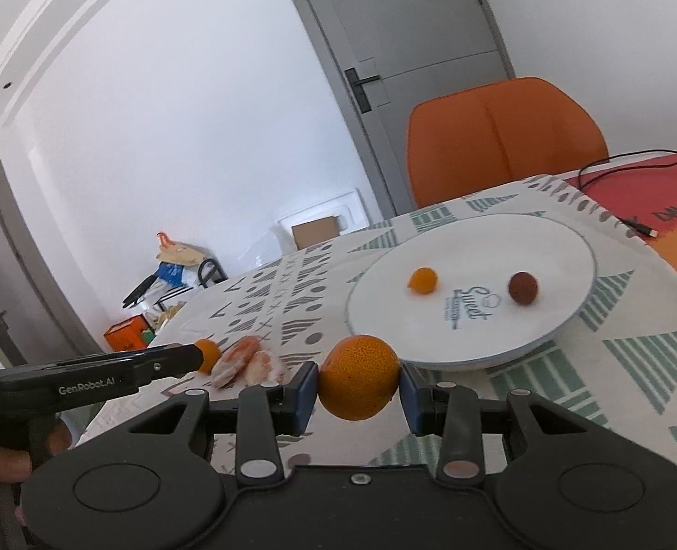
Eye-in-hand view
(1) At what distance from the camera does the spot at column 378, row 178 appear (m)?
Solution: 1.69 m
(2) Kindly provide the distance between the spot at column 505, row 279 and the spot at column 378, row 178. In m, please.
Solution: 1.49 m
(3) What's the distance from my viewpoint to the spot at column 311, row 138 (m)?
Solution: 1.64 m
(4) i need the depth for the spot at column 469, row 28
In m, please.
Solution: 1.27 m
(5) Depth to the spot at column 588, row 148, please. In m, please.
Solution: 0.57 m
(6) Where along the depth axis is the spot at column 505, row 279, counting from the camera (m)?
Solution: 0.28 m
